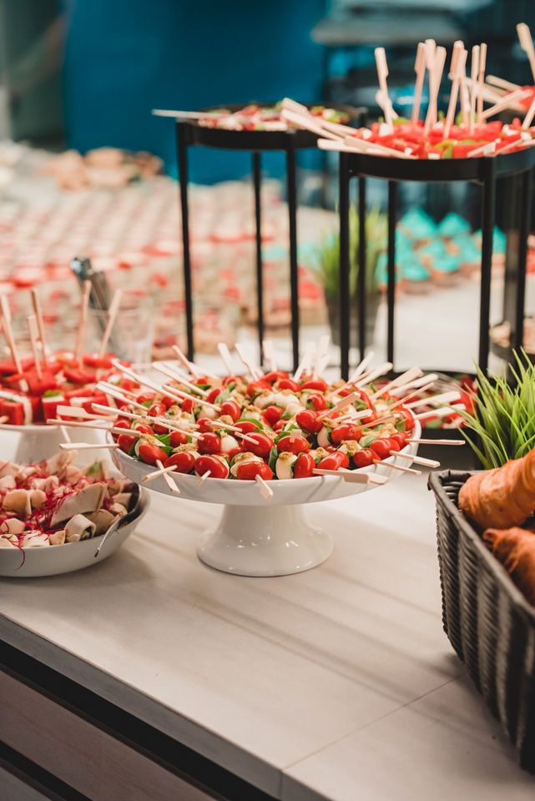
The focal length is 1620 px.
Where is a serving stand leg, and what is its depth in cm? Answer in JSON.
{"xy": [264, 541], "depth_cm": 164.4}
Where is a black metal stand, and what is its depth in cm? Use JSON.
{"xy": [256, 149], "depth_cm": 198.0}
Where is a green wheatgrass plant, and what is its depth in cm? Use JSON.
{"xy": [333, 253], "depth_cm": 237.9}
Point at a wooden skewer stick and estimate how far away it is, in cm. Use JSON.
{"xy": [145, 419], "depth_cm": 161.2}
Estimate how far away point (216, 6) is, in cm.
317.7
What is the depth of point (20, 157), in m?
2.733
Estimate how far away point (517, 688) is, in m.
1.316
